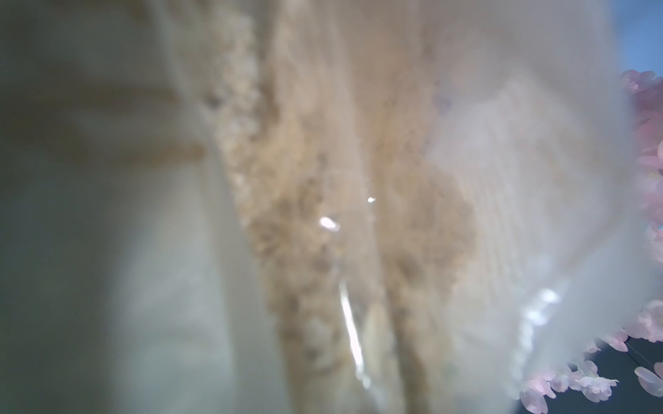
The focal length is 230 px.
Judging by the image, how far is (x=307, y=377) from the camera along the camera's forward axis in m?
0.105

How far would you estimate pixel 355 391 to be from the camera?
0.190 feet

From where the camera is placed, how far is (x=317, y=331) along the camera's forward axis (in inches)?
4.28

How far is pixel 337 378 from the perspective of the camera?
0.061 meters
